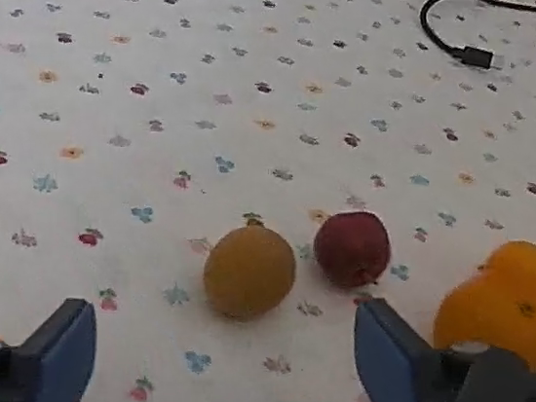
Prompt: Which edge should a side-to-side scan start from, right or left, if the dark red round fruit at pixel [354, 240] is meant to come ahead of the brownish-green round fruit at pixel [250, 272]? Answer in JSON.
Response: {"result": "right"}

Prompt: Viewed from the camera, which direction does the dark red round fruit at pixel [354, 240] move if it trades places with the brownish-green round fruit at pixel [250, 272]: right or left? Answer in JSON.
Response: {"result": "left"}

